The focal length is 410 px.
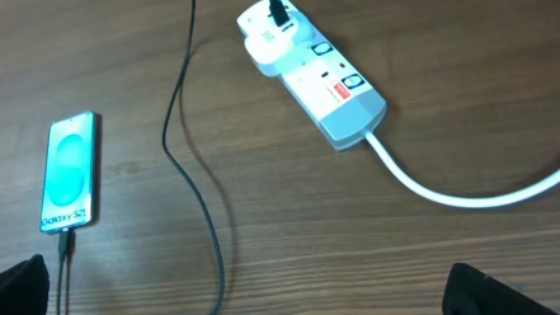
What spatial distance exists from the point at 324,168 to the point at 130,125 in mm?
243

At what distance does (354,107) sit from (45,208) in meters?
0.37

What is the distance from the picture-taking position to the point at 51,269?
439mm

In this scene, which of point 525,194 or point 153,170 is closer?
point 525,194

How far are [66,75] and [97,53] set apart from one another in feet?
0.17

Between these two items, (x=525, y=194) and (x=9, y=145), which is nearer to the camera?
(x=525, y=194)

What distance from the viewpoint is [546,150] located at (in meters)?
0.38

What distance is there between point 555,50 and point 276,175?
0.962ft

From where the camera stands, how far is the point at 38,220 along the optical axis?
0.47 m

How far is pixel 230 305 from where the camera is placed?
38.5cm

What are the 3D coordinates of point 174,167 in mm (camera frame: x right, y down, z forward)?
(-118, 10, 452)

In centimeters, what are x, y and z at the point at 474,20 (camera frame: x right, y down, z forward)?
(20.2, -14.3, 43.8)

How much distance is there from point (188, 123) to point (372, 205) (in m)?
0.22

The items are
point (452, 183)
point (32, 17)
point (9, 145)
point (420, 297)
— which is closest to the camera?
point (420, 297)

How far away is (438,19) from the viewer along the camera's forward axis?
0.45m

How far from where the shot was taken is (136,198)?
1.472 feet

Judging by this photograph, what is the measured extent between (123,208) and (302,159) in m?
0.20

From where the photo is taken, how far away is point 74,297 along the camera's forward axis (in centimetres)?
42.1

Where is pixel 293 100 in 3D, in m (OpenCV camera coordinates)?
(0.014, -0.062, 0.450)

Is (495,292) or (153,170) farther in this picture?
(153,170)

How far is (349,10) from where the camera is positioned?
0.48 metres

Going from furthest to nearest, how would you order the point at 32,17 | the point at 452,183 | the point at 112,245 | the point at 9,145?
1. the point at 32,17
2. the point at 9,145
3. the point at 112,245
4. the point at 452,183

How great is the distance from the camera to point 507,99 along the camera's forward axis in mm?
399
